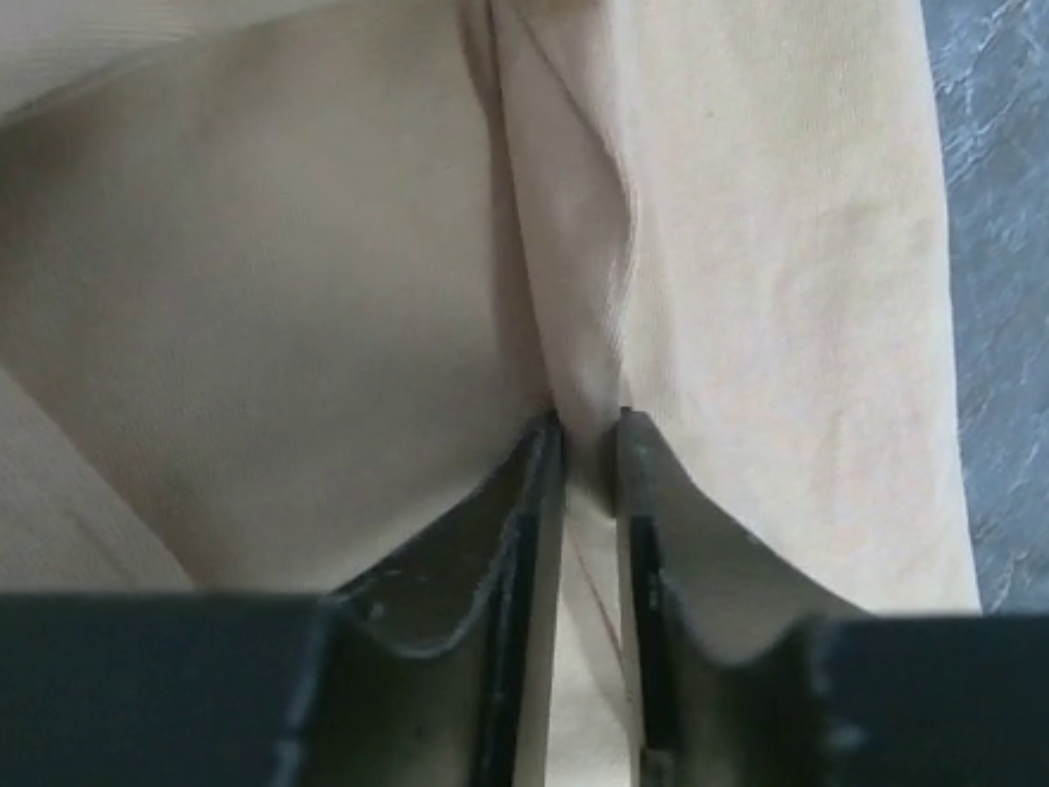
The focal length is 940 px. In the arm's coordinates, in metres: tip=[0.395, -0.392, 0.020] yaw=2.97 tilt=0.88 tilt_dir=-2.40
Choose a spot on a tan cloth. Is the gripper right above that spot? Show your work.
Tan cloth: pixel (448, 91)
Where the gripper would land: (585, 436)
Error right in the picture ≈ -0.024 m
Error up in the picture ≈ 0.054 m
Picture right, in the arm's axes = (cos(yaw), sin(yaw)) = (cos(2.97), sin(2.97)) = (-0.985, 0.171)
Picture up, in the arm's axes = (-sin(yaw), cos(yaw)) = (-0.171, -0.985)
Move = error right × picture right + error up × picture up = -0.024 × (-0.985, 0.171) + 0.054 × (-0.171, -0.985) = (0.014, -0.057) m
New position = tip + move = (0.395, -0.392) + (0.014, -0.057) = (0.409, -0.449) m
Length of the move = √(0.014² + (-0.057)²) = 0.059 m
Lined up (within 0.02 m)? 0.059 ≥ 0.02, so no
